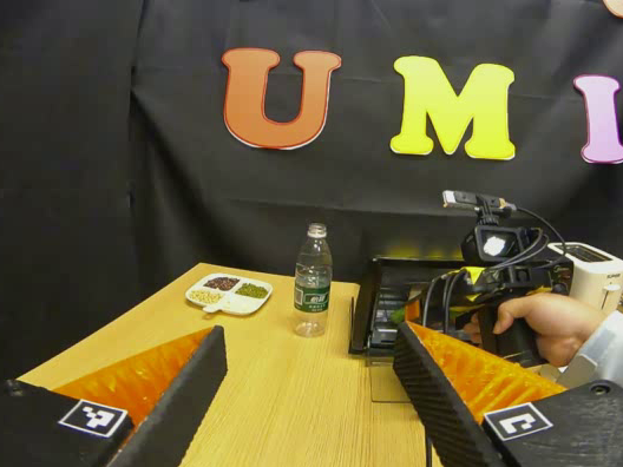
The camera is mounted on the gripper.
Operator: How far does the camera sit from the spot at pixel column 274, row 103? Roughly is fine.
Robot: approx. 91 centimetres
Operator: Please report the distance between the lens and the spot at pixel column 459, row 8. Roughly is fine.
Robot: approx. 80 centimetres
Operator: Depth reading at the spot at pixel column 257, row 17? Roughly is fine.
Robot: approx. 85 centimetres
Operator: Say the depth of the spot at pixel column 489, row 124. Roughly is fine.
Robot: approx. 88 centimetres
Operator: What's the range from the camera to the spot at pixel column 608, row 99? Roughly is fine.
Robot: approx. 78 centimetres
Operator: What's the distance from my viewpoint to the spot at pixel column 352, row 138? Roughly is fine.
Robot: approx. 92 centimetres
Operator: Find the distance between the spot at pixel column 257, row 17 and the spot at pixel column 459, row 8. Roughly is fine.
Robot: approx. 57 centimetres
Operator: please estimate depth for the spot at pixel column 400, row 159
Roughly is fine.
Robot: approx. 92 centimetres
